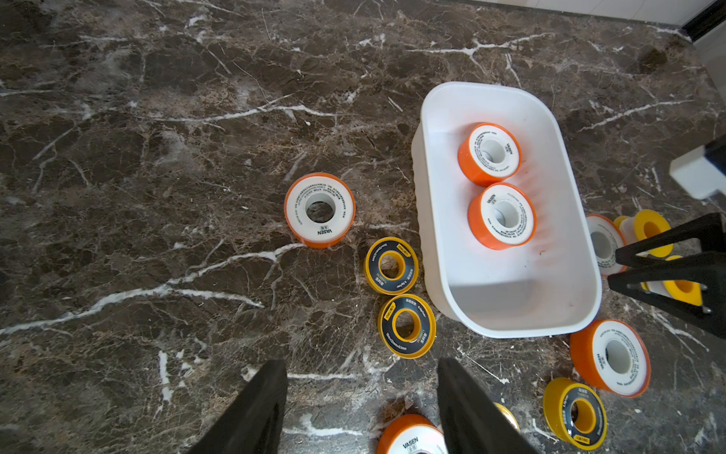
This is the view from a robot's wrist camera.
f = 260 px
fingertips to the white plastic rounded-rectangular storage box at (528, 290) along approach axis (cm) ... 17
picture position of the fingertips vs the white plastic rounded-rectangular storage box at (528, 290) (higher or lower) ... lower
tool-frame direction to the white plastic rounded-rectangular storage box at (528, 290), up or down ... down
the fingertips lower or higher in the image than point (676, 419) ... higher
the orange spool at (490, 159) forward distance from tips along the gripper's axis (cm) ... 25
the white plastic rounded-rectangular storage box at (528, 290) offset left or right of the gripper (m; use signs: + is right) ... 0.19
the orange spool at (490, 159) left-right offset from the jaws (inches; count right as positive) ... 6
